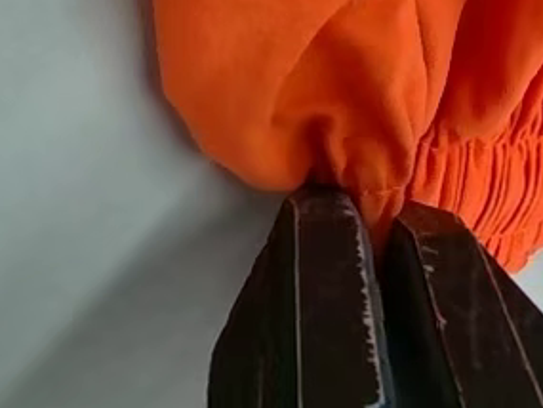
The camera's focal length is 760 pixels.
> Where along the depth axis is pixel <40, 204>, counting from the camera? Tell me briefly.
Its depth is about 81 mm.
> How far back from the lens is pixel <20, 302>? Tell me briefly.
It's roughly 84 mm from the lens.
> What distance separates pixel <300, 189> from the camera? Tell me briefly.
Close to 84 mm.
> Range to pixel <109, 206>? Tell me briefly.
It's 88 mm away.
